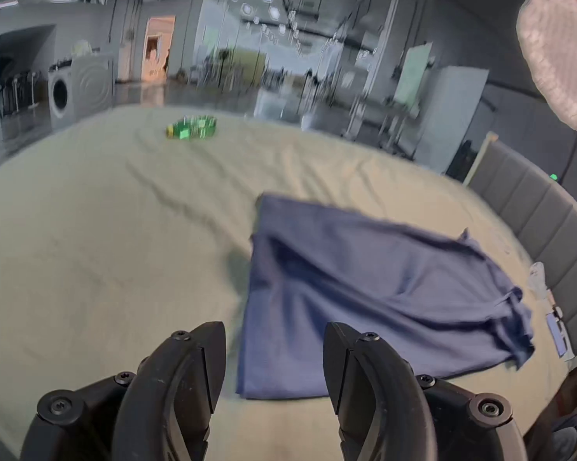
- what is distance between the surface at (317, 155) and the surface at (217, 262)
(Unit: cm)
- About 51.1 cm.
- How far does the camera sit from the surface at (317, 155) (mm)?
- About 656 mm.
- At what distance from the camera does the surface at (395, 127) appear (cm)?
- About 341.6 cm.
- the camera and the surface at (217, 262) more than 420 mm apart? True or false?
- False.
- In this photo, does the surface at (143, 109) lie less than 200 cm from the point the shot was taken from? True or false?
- True.
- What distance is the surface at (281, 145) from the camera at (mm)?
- About 658 mm.
